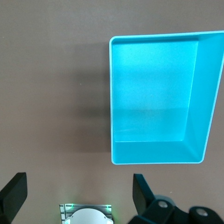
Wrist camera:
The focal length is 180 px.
The hand-frame displacement from the fingertips to the turquoise bin @ (206, 102) is 29 cm to the right, 5 cm up and 28 cm forward.
